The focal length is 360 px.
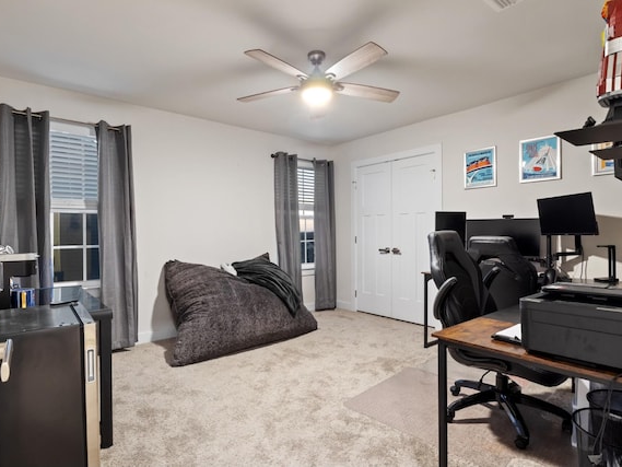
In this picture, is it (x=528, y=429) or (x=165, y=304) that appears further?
(x=165, y=304)

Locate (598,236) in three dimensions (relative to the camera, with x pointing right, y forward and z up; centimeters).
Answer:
(246, 316, -3)

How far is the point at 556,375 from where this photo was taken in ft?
6.15

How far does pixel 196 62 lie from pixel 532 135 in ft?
10.4

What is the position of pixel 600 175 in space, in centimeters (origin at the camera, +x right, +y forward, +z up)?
(249, 316, 50)

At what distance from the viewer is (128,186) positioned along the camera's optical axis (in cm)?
362

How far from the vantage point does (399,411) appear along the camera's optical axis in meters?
2.36

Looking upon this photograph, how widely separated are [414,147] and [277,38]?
2.56m

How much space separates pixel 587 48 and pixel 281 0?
2280mm

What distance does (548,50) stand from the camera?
8.94 feet

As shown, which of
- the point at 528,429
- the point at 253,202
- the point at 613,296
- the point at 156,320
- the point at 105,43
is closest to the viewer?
the point at 613,296

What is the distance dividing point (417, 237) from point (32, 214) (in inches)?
158

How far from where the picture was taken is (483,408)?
7.90 feet

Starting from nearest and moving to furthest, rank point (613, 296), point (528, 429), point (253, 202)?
point (613, 296) < point (528, 429) < point (253, 202)

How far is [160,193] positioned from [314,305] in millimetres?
2640

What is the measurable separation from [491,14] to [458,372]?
2627 millimetres

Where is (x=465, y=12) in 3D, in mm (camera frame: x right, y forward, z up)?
(942, 2243, 1351)

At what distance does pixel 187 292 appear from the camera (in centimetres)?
364

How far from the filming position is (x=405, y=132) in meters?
4.65

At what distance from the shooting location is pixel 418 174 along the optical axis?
455cm

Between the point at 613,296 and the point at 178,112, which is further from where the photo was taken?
the point at 178,112

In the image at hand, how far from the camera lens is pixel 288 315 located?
3.99m

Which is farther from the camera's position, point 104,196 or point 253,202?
point 253,202
